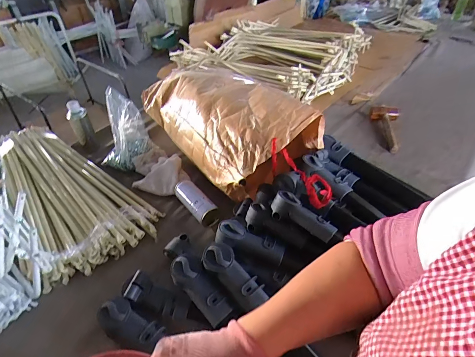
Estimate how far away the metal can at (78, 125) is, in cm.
108.3
